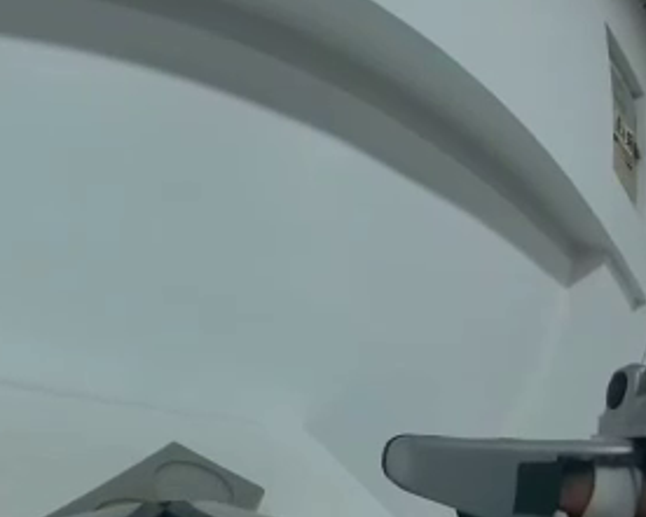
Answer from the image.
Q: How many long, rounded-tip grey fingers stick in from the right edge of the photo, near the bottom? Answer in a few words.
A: Just one
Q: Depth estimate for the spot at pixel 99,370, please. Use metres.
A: 0.466
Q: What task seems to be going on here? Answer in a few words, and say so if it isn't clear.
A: Unclear; no object is visibly being handled
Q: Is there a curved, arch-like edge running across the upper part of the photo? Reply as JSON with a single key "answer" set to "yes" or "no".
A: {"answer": "yes"}
